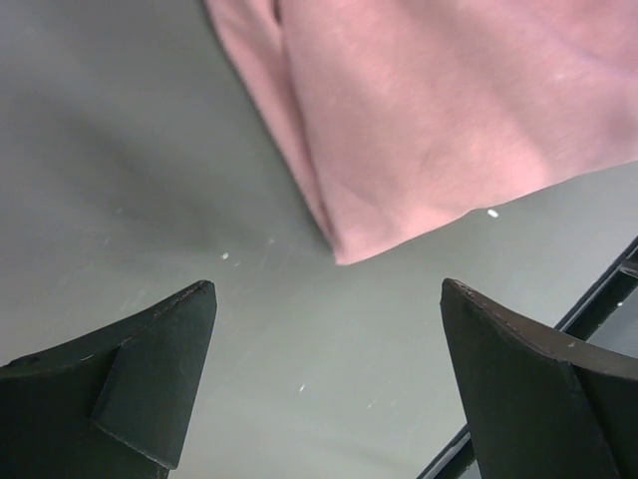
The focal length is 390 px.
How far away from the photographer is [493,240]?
0.727 feet

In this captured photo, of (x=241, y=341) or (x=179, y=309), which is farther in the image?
(x=241, y=341)

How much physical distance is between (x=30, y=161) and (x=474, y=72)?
154 millimetres

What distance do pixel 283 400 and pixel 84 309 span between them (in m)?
0.112

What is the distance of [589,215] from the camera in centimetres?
24.1

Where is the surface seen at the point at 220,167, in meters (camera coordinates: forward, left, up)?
(0.155, 0.041, 0.029)

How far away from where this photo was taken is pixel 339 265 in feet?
0.631

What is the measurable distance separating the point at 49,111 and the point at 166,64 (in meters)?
0.042

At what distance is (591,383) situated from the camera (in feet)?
0.207

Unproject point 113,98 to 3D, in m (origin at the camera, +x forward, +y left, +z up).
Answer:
(0.134, 0.073, 0.049)

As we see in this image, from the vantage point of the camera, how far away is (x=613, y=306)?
0.289 metres

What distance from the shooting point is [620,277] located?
0.279 m

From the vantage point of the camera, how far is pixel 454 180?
0.153m

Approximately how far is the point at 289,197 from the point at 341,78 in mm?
56

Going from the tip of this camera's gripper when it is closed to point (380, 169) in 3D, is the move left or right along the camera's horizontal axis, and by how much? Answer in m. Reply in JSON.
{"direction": "right", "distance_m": 0.021}

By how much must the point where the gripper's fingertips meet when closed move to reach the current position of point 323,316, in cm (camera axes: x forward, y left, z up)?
(5.2, 0.1, -2.0)

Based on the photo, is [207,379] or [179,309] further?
[207,379]

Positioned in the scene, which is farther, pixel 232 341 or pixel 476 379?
pixel 232 341

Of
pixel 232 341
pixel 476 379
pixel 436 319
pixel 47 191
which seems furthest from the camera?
pixel 436 319

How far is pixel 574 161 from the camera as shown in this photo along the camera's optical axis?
150mm

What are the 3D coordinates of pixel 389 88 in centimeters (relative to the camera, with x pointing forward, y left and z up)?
(13.4, -2.2, 5.2)

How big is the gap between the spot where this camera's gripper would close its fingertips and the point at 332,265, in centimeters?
4.2

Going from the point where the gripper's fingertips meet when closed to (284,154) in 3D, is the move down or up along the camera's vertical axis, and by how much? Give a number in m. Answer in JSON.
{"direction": "up", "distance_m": 0.054}

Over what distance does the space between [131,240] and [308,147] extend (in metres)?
0.080

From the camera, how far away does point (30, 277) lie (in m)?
0.147

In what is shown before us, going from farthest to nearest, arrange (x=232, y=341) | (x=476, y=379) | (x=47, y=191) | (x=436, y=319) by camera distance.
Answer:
(x=436, y=319) > (x=232, y=341) > (x=47, y=191) > (x=476, y=379)

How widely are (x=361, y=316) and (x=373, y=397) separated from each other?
0.064 metres
